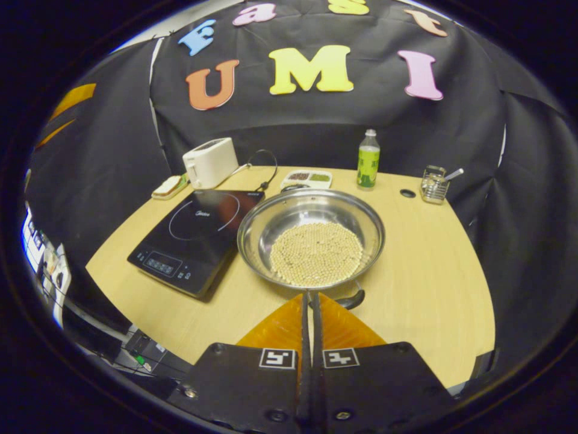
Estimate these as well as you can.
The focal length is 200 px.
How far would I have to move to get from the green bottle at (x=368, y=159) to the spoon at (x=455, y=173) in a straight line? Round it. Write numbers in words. Twenty-seven centimetres.
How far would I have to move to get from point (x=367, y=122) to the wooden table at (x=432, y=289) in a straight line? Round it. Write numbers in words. Seventy-three centimetres.
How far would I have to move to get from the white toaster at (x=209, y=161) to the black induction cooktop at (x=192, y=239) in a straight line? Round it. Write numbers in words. Thirty-eight centimetres.
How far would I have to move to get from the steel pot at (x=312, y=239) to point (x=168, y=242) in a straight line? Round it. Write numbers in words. Thirty-three centimetres.
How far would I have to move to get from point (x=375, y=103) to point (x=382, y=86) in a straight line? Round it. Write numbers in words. Ten centimetres.
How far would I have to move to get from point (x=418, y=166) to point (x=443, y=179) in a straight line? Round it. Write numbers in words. Thirty-four centimetres.
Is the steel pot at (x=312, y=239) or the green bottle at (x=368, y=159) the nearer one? The steel pot.
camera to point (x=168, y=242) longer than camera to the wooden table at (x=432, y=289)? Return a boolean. True
